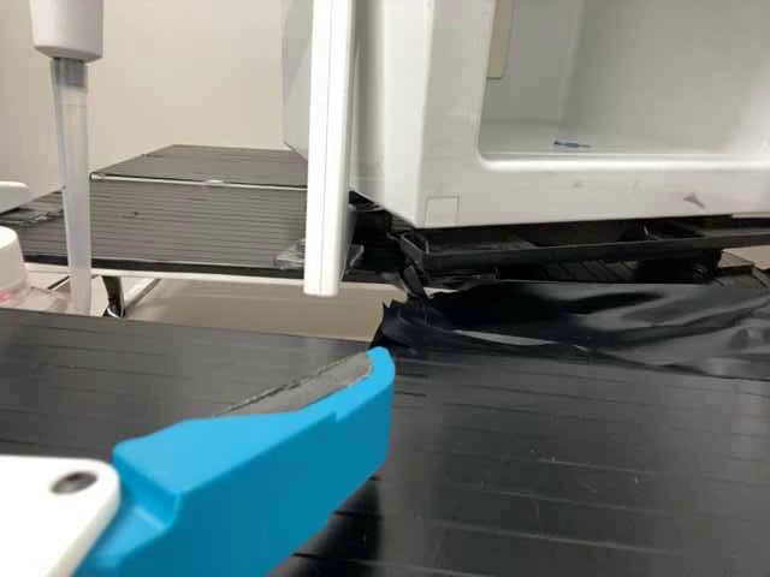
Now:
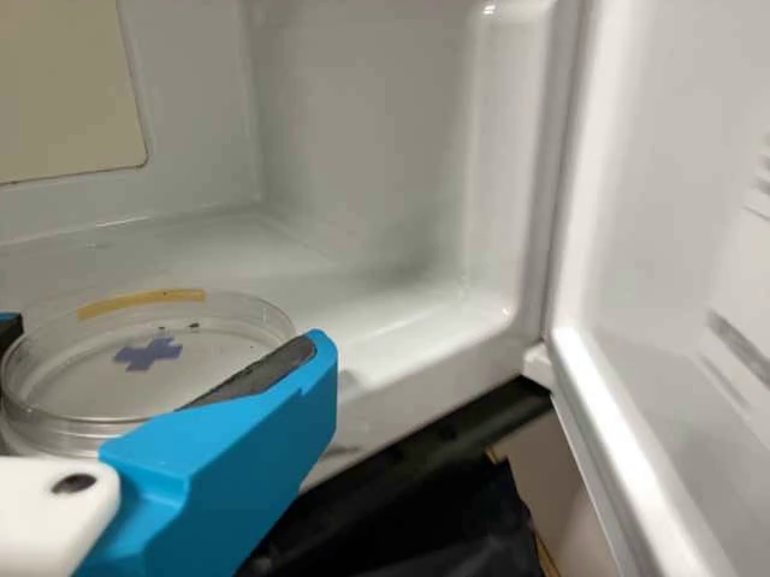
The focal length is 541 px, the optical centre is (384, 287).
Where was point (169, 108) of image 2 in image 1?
[525, 36]
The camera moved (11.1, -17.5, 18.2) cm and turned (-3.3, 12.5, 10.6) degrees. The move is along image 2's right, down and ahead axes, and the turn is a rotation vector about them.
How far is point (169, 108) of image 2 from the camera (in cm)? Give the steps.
Match in image 1: (525, 36)
Lens distortion: small
Corrected for the turn = (525, 36) rotated by (3.3, -12.5, -10.6) degrees = (356, -8)
Parallax in x = 356 − 169 = 187 px
Pixels from centre = 356 − 384 = -28 px
Depth = (focal length × move right − pixels from centre × move ahead) ÷ parallax = (541 × 11.1 − (-28) × 18.2) ÷ 187 = (6005.1 − (-509.6)) ÷ 187 = 6514.7 ÷ 187 = 34.8 cm
